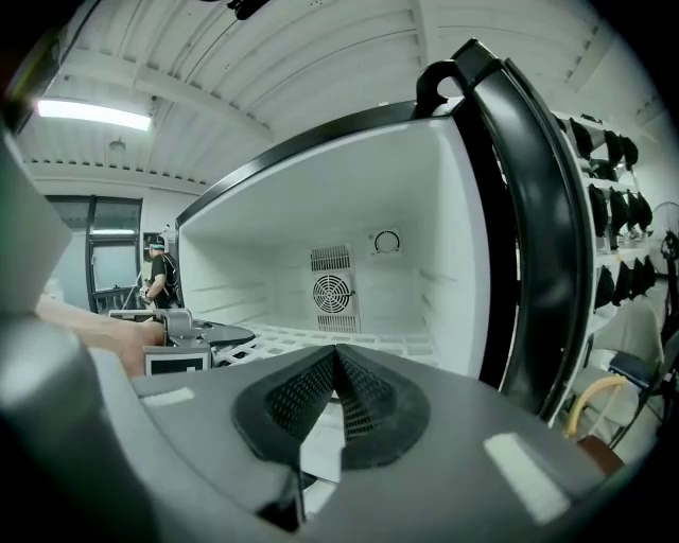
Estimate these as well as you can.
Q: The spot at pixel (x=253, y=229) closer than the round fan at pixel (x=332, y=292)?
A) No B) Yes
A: B)
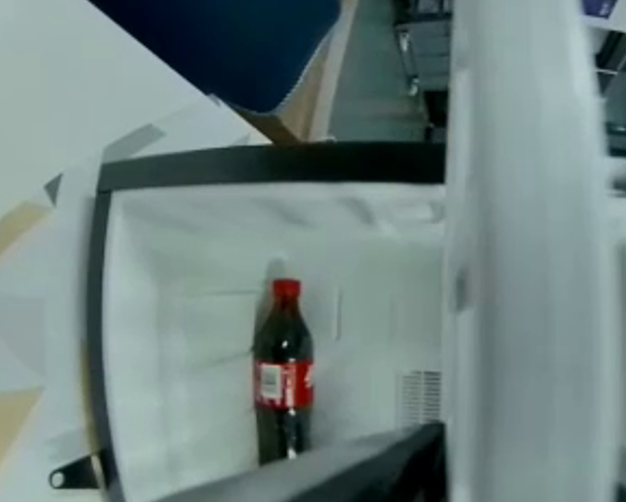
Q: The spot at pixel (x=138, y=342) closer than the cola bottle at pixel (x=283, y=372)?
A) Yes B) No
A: A)
